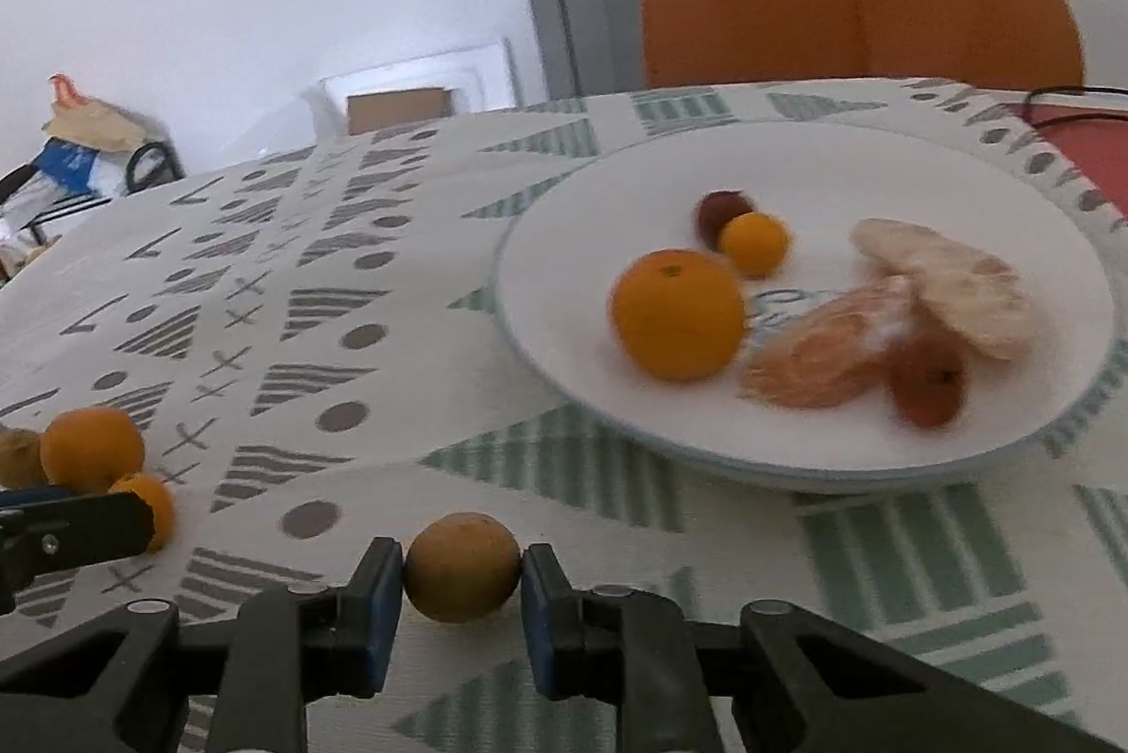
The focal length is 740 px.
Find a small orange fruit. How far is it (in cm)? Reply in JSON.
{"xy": [678, 314], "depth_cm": 20.6}
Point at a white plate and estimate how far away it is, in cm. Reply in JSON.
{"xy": [623, 207], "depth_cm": 27.7}
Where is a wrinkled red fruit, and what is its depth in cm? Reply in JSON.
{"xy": [925, 363], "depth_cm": 17.5}
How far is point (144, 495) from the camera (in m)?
0.217
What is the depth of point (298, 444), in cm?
25.0
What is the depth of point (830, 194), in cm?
26.5
